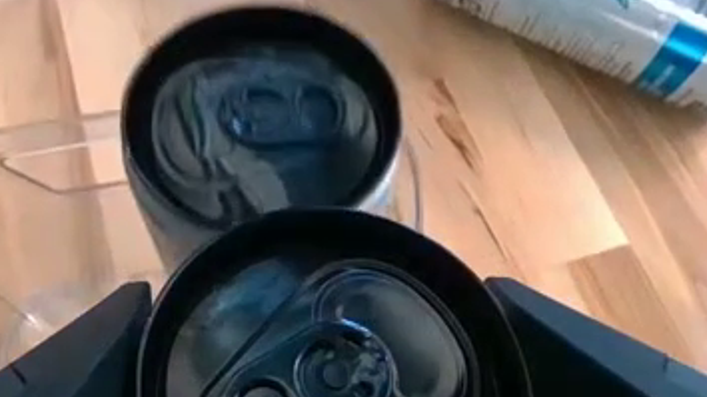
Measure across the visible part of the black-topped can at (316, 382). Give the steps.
Physical size ≈ 5.4 cm
Edges: (136, 382), (528, 382)
Size in pixels = 528 - 136 = 392 px
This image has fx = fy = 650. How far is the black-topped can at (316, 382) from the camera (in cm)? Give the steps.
Depth = focal length · physical size / size in pixels = 650 · 5.4 / 392 = 9.0 cm
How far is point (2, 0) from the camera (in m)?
0.345
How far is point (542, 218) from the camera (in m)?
0.291
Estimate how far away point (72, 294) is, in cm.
27.9
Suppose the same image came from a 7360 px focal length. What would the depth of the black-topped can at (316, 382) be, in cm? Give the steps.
Depth = focal length · physical size / size in pixels = 7360 · 5.4 / 392 = 101.4 cm
